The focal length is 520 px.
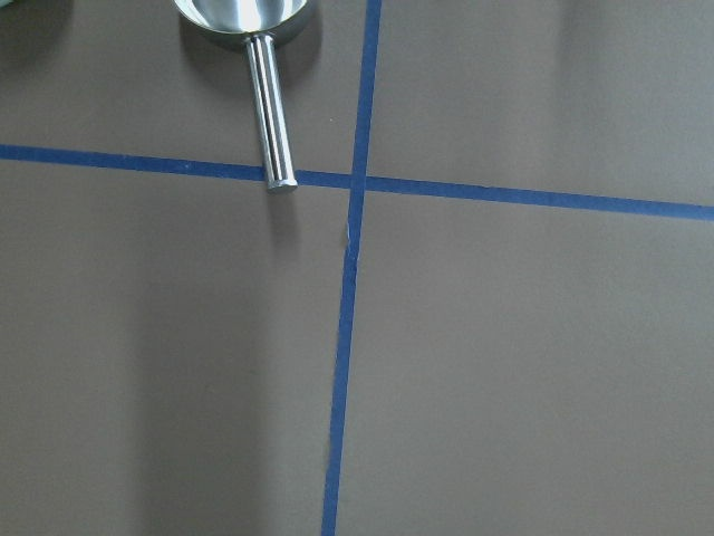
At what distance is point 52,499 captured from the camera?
0.356 metres

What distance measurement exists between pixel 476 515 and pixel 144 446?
0.239 m

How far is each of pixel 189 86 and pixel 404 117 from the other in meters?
0.150

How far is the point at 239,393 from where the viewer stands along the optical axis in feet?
1.183

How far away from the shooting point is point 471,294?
365 millimetres

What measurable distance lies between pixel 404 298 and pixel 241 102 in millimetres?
177

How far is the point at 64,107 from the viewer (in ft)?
1.155

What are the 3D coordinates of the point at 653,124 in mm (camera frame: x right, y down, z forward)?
(211, -101, 368)

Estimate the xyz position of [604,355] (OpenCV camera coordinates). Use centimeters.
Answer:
(17.6, 6.4, 37.0)

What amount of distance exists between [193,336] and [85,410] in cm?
9.0

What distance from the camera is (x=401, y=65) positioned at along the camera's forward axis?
1.183ft

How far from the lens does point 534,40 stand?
1.193 feet

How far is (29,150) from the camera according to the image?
1.154ft

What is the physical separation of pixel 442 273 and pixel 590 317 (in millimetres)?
112

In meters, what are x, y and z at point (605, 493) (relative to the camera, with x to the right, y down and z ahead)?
(0.178, 0.164, 0.372)

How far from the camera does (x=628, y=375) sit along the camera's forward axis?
37.1 cm

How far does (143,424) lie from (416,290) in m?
0.212

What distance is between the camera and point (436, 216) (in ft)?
1.192
